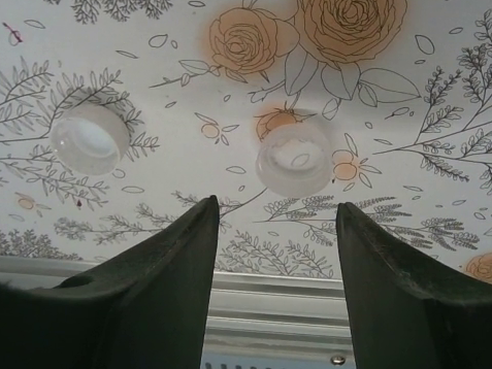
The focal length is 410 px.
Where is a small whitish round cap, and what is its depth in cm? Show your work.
Pixel: (90, 137)
Opposite edges: (59, 119), (120, 159)
Size in the image = √((120 - 59)² + (159 - 119)²) = 73 px
Real size ≈ 3.0 cm
Depth = focal length × real size / size in the image = 410 × 3.0 / 73 = 16.8 cm
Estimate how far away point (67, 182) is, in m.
0.205
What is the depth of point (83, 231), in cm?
22.6
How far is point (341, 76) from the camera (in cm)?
16.0
